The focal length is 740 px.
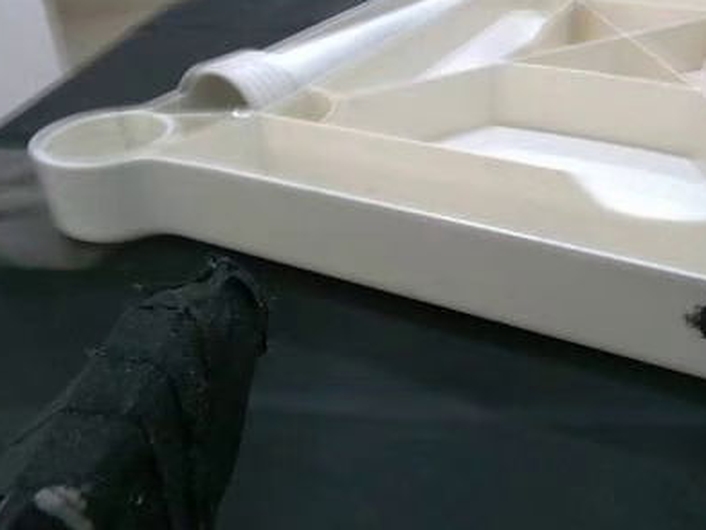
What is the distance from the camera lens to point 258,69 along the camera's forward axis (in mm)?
309

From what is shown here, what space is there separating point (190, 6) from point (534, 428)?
0.543 meters

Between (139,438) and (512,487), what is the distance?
14.0 centimetres

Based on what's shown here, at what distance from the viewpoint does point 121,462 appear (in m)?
0.066

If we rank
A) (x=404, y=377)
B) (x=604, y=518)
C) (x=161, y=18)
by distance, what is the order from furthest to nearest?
(x=161, y=18), (x=404, y=377), (x=604, y=518)

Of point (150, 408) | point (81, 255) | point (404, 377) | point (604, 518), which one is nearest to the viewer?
point (150, 408)

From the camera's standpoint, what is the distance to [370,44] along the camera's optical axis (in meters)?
0.369

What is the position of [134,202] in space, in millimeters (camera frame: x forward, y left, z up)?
(289, 81, 24)

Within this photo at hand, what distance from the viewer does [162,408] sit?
0.074 m

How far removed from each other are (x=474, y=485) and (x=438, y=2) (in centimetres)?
32.4

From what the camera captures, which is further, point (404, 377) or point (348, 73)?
point (348, 73)

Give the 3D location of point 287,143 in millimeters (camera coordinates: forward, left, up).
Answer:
(277, 24, 45)

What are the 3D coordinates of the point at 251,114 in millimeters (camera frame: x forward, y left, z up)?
(289, 39, 58)

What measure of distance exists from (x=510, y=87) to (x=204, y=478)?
278mm

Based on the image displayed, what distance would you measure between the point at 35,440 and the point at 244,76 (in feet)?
0.831

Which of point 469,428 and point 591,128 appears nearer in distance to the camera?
point 469,428

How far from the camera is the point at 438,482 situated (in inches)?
7.57

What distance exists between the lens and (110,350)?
79 mm

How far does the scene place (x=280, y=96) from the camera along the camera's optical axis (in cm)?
30.5

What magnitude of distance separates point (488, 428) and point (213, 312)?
0.136 metres

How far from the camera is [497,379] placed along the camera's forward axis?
0.220m

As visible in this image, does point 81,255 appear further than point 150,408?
Yes

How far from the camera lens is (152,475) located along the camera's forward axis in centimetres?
7.1
